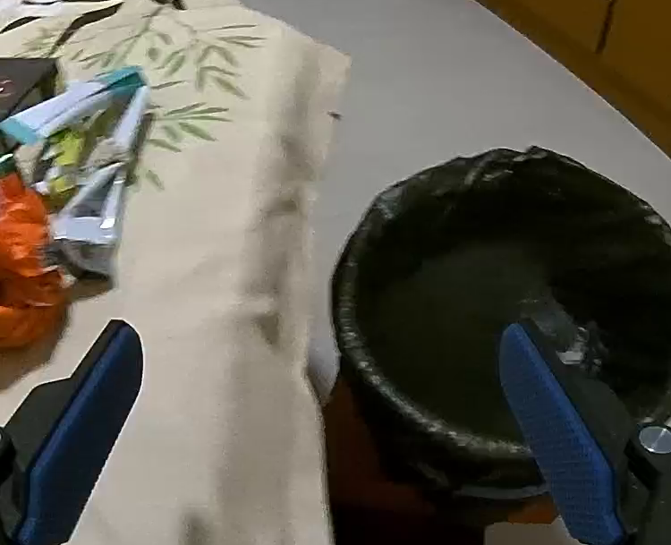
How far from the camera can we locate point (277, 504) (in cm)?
17.1

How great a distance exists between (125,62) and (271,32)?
0.312 ft

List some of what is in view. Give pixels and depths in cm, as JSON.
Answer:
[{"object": "black-lined trash bin", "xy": [520, 298], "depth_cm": 43.7}, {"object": "orange bag", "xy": [5, 280], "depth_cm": 16.1}]

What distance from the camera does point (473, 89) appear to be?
138.8 centimetres

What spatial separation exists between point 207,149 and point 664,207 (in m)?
1.172

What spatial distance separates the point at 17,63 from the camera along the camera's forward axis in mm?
265

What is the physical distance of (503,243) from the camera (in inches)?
17.01

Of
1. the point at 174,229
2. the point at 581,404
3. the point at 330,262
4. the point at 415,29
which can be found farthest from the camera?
the point at 415,29

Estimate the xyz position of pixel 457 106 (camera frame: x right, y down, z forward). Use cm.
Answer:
(31.2, -41.4, 133.0)

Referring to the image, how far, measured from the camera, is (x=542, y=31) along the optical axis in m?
1.504

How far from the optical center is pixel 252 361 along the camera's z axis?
0.187 m

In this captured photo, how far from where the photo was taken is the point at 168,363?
174mm

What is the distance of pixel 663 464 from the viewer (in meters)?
0.068

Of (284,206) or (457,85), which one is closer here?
(284,206)

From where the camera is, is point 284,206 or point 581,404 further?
point 284,206

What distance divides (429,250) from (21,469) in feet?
1.225

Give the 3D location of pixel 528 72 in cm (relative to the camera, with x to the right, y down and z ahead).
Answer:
(56.5, -56.2, 145.9)

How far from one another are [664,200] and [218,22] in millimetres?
1135
